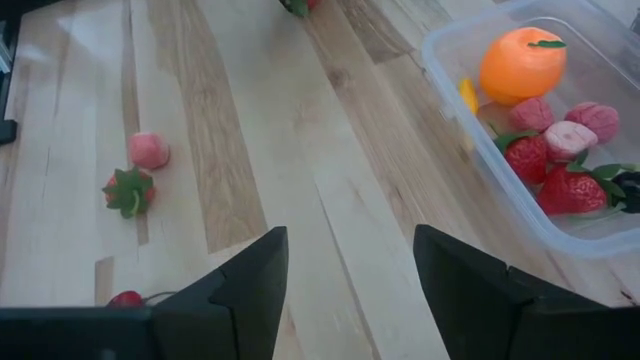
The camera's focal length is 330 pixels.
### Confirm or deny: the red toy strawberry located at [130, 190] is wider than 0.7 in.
Yes.

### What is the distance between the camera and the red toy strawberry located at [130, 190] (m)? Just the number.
0.239

